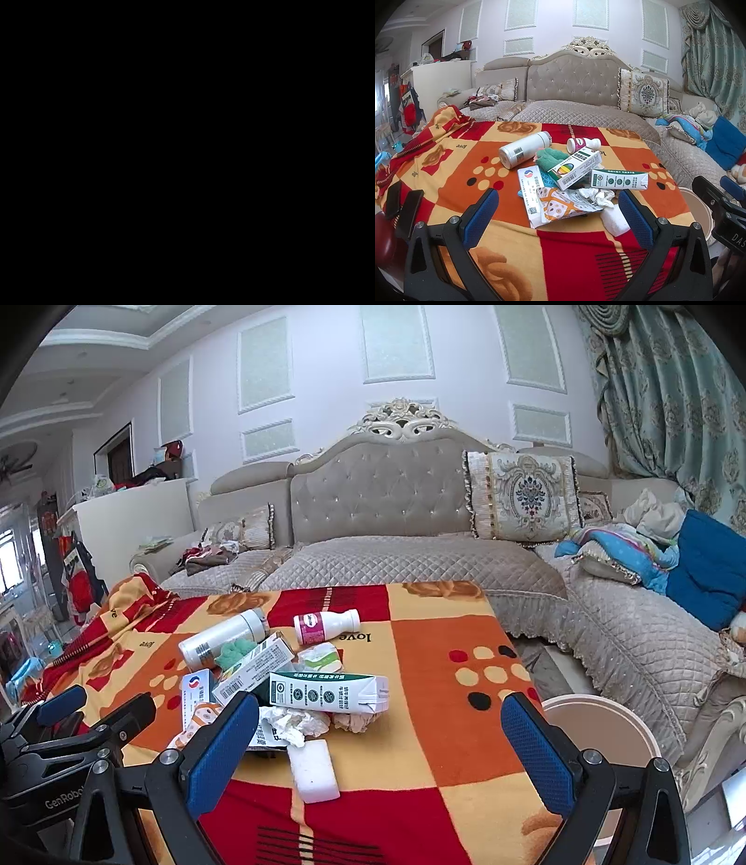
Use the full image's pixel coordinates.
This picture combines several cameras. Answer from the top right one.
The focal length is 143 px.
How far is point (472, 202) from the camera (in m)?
0.261
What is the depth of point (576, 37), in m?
1.401
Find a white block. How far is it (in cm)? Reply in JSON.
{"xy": [615, 220], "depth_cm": 21.6}
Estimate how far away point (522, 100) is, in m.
1.701
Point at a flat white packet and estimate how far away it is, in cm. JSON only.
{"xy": [530, 192], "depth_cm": 25.9}
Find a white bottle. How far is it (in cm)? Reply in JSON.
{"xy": [523, 151], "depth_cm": 37.2}
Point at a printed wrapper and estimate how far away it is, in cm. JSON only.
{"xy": [560, 205], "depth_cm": 20.3}
